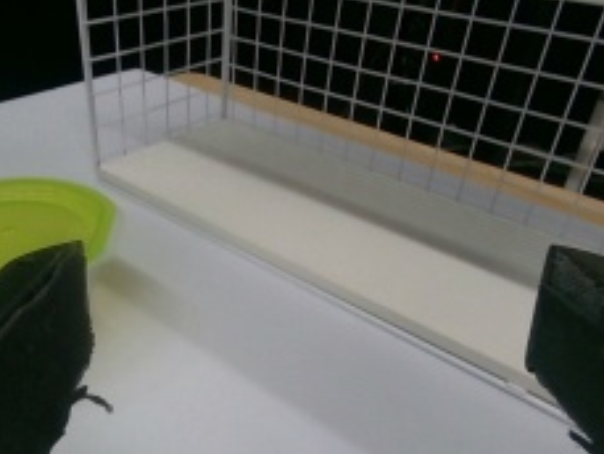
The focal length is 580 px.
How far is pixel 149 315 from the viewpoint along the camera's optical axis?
0.32 metres

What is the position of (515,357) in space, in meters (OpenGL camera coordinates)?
(0.111, -0.069, -0.307)

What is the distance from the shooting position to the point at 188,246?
0.39m

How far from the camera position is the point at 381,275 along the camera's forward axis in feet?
1.18

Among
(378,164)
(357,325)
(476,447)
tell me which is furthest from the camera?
(378,164)

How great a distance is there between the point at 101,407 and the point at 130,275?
10.8cm

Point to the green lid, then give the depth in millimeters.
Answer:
(3, 228), 282 millimeters

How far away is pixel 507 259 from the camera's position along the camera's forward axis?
0.39 metres

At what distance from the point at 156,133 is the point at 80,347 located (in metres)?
0.47

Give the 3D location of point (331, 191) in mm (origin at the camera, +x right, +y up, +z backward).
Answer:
(21, 27, -449)

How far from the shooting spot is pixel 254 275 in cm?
36.8

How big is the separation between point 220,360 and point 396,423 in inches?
3.73

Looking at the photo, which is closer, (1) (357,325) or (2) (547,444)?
(2) (547,444)

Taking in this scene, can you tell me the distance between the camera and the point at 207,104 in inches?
23.15

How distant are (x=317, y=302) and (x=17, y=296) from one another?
0.932 ft

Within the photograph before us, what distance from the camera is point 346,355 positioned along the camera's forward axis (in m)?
0.31

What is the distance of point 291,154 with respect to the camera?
500 millimetres

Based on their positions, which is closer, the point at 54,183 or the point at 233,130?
the point at 54,183
